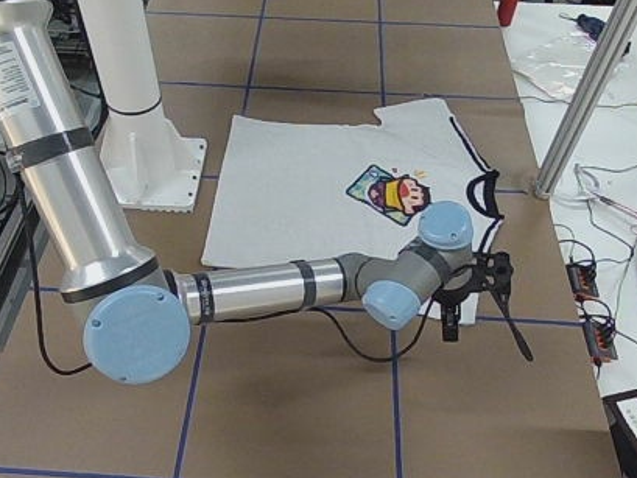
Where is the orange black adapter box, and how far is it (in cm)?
(581, 276), 138.4 cm
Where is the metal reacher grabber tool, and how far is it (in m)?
(587, 184), 1.621 m
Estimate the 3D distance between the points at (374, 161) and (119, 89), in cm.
65.9
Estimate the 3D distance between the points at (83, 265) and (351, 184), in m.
0.969
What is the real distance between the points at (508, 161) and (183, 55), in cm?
104.0
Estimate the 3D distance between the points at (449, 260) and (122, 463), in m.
0.671
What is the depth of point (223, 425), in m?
1.087
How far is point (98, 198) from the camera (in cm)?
61.8
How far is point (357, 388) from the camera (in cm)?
113.5
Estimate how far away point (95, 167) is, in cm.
61.7
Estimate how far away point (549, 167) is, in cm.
137.5
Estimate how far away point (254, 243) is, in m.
1.345
